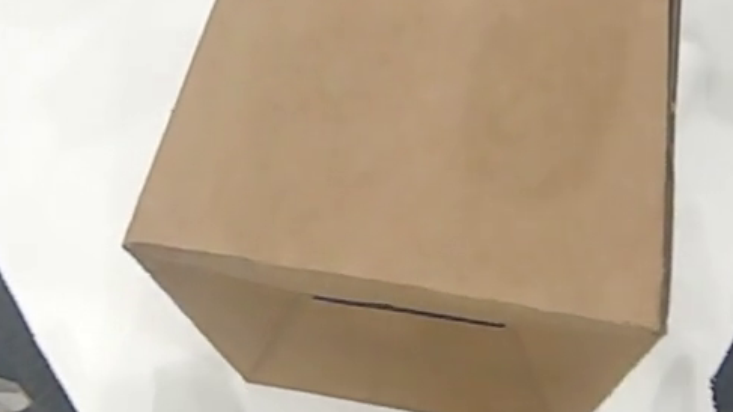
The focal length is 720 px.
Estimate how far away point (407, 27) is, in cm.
11.8
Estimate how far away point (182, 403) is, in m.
0.179
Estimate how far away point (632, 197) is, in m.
0.106
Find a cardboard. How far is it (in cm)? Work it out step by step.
Pixel: (411, 188)
Edges: (178, 97), (671, 158)
Size in the image = √((671 - 178)² + (158 - 97)²) = 497 px
Physical size ≈ 7.7 cm
Depth = focal length × physical size / size in the image = 720 × 7.7 / 497 = 11.2 cm
